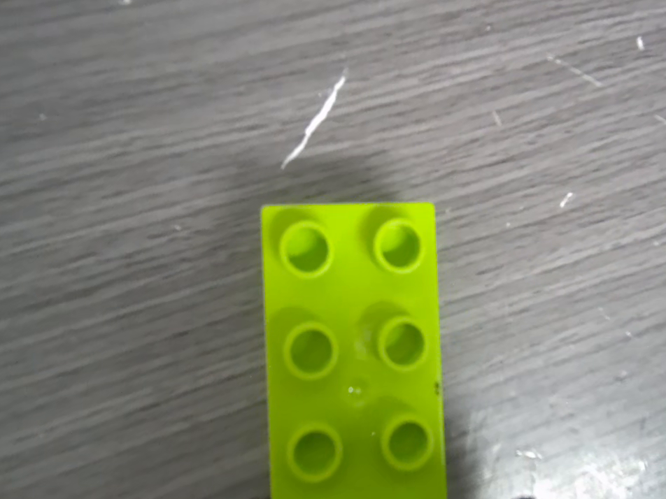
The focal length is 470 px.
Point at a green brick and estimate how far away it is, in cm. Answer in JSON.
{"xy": [349, 258], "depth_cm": 7.8}
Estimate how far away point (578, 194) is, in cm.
11.2
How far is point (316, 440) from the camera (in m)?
0.077
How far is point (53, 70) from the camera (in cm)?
9.1
